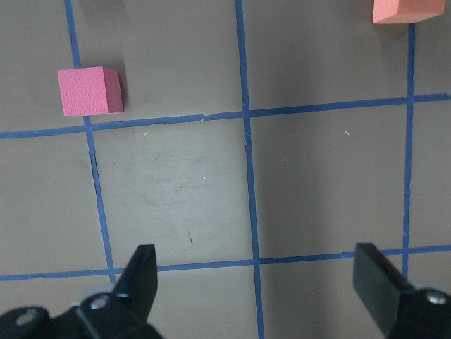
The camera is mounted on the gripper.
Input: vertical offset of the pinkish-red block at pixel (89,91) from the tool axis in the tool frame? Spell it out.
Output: Up eight centimetres
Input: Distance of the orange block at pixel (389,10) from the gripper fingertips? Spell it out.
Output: Forty centimetres
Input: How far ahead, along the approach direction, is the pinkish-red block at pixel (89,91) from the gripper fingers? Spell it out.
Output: Twenty-nine centimetres
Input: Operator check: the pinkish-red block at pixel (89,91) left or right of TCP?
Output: Left
